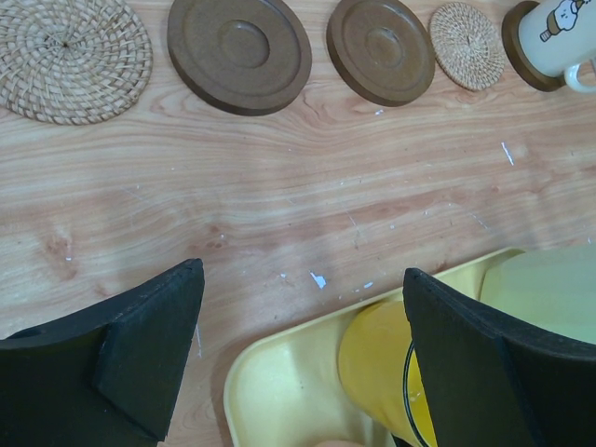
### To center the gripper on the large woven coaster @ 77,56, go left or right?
Left

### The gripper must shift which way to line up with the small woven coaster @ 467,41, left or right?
Right

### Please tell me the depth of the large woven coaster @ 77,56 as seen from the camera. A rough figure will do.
9 inches

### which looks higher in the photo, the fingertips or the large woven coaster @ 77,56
The large woven coaster @ 77,56

